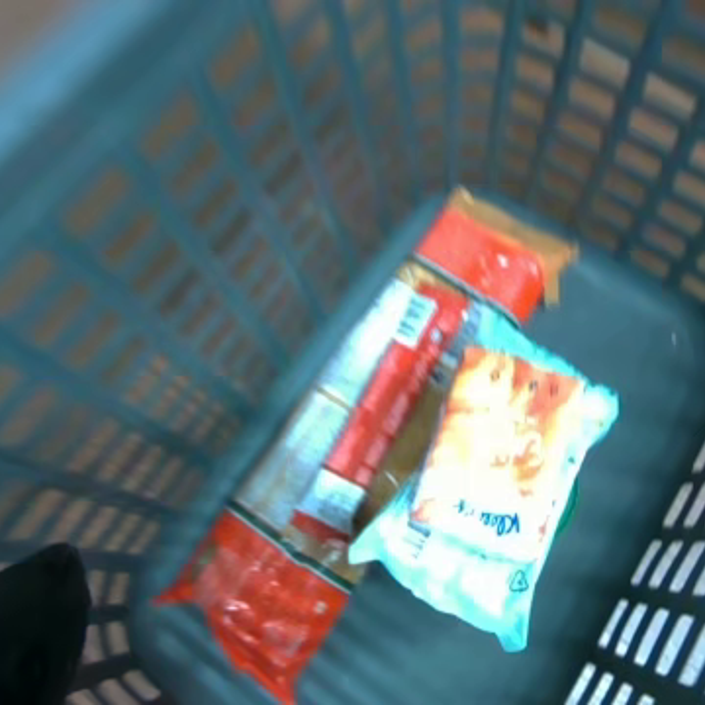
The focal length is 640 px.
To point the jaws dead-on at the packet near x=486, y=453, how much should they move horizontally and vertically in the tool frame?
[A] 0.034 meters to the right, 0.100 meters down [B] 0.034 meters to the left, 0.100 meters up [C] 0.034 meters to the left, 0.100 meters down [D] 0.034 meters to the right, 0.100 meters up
A
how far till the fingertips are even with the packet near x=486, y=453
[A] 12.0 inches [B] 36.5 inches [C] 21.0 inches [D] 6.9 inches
D
